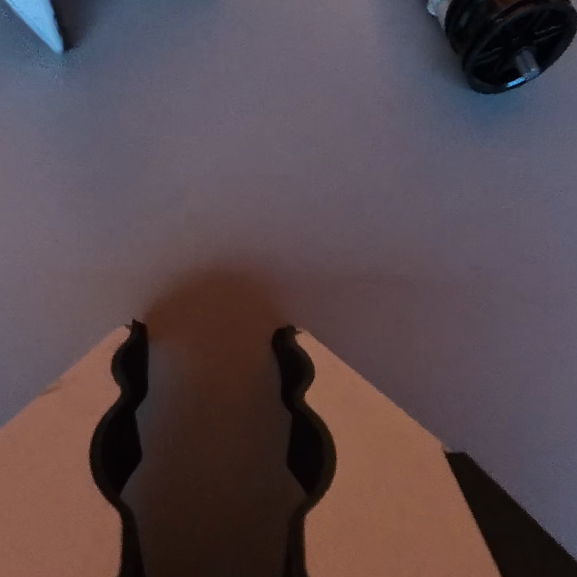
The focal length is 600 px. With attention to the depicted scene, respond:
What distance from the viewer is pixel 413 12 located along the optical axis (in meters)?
0.216

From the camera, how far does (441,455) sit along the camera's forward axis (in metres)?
0.093

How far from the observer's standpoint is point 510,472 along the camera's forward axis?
0.151 m

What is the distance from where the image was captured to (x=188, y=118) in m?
0.186

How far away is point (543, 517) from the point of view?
0.147 m

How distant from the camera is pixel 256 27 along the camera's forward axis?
8.07 inches
